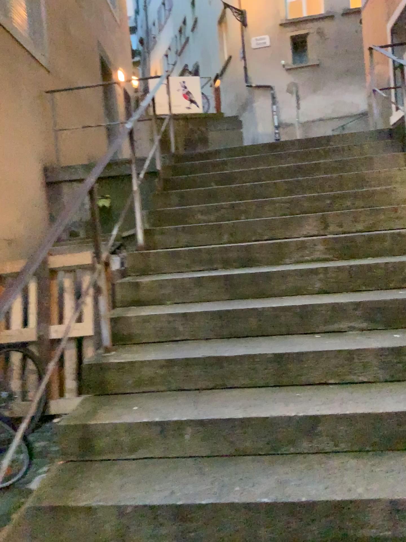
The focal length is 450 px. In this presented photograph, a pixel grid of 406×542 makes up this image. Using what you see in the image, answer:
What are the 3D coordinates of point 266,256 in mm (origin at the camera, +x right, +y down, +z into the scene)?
(426, -59, 2971)

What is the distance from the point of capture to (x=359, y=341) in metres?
2.16

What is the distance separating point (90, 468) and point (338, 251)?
1.94 meters

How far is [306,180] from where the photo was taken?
397 centimetres

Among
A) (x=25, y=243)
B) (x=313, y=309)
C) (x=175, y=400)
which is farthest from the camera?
(x=25, y=243)

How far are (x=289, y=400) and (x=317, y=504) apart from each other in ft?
1.57

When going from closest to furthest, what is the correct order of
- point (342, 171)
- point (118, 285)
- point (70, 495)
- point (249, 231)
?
1. point (70, 495)
2. point (118, 285)
3. point (249, 231)
4. point (342, 171)

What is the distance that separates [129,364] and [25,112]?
3.68 m

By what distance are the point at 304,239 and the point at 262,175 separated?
124 cm

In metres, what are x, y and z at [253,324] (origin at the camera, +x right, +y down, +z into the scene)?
(0.28, 0.32, 2.44)

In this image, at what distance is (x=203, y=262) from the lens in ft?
9.89

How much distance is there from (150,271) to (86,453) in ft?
4.41

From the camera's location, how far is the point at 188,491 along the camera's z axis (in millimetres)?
1580

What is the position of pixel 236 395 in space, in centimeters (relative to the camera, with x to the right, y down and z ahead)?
(16, 59, 201)

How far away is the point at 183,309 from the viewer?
260 centimetres

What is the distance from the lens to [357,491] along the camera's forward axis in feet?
4.97

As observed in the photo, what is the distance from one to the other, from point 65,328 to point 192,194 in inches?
61.1

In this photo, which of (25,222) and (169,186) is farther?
(25,222)

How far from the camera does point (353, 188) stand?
3.74 meters

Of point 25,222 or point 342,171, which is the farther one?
point 25,222

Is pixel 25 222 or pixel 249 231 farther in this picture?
pixel 25 222

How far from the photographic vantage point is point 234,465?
5.66 feet

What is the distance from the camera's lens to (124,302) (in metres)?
2.74
